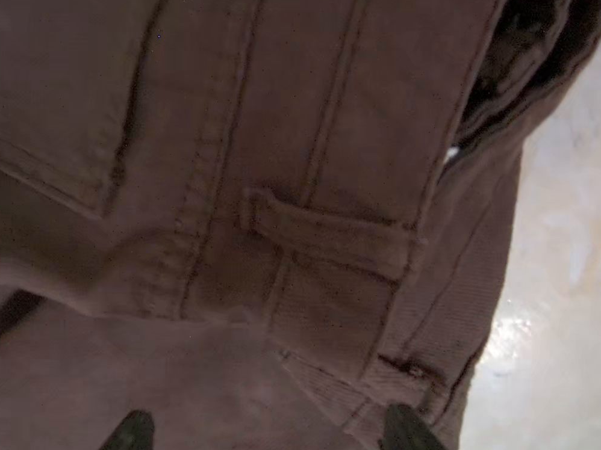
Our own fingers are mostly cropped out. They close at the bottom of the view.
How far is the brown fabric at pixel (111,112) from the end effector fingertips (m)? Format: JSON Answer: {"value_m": 0.105}
